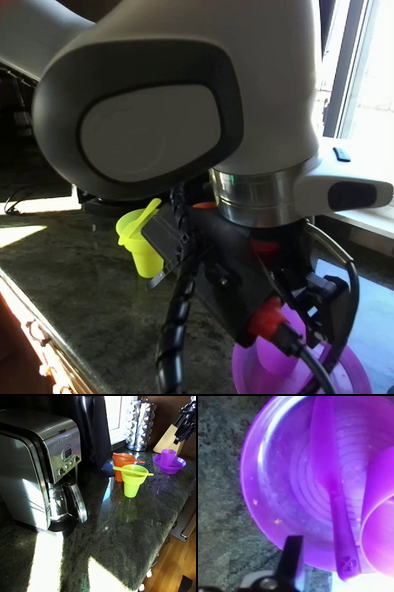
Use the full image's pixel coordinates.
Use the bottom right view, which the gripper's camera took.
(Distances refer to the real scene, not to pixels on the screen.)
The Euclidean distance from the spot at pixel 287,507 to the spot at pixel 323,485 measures 4.5 cm.
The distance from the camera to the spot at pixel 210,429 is 34.8 cm.
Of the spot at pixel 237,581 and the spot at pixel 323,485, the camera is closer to the spot at pixel 323,485.
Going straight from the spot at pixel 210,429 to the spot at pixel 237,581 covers 19.5 cm.
